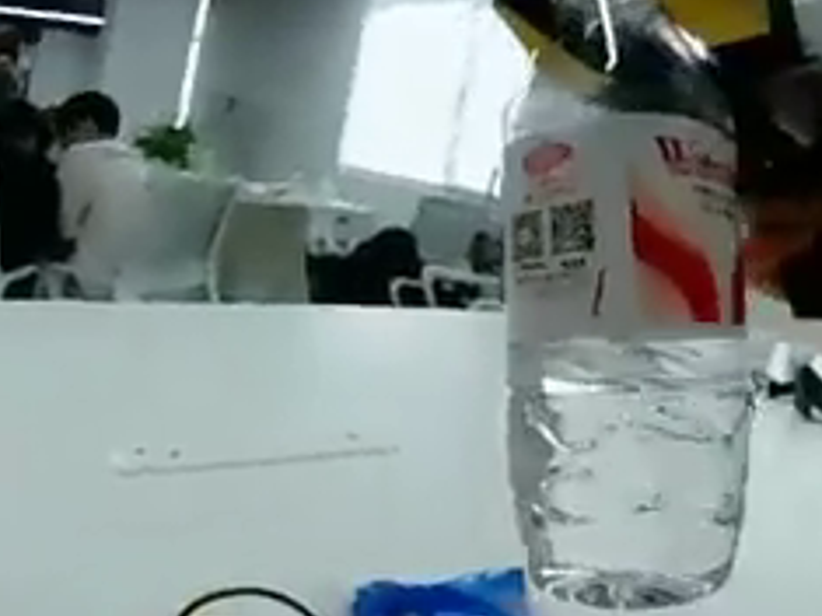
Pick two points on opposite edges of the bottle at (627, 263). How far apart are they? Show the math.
True size ≈ 5.3 cm
Edges: (504, 266), (738, 261)
Size in the image = sqrt((738 - 504)^2 + (266 - 261)^2) = 234 px
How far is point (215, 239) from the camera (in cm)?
242.4
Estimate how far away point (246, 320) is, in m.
1.135
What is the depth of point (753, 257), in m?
0.282
